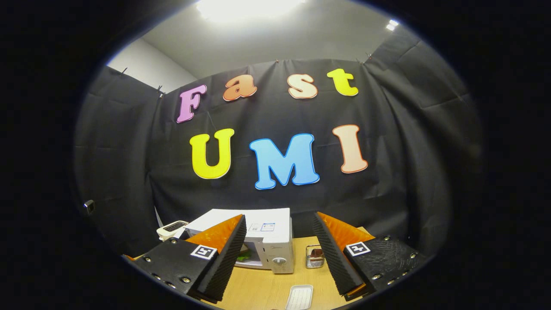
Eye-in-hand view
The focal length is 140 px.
The depth at the spot at [355, 128] is 70.8 cm.
Measured point to point, the microwave at pixel [269, 238] and the spot at [302, 151] are 52.0 cm apart.
Between the spot at [378, 156] and the microwave at pixel [269, 238], the more distant from the lens is the spot at [378, 156].
From the spot at [302, 132] to the spot at [242, 120] it is 35.5 cm.
